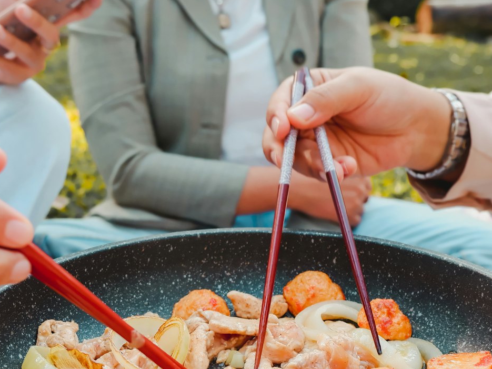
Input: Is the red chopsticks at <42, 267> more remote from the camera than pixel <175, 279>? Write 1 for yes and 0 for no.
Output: 0
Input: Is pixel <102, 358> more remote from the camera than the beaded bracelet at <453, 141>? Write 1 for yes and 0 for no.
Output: 0
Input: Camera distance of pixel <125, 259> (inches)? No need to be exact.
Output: 19in.
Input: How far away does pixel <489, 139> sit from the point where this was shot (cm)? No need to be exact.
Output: 51cm.
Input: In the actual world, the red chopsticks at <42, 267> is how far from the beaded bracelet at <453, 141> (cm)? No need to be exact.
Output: 31cm.
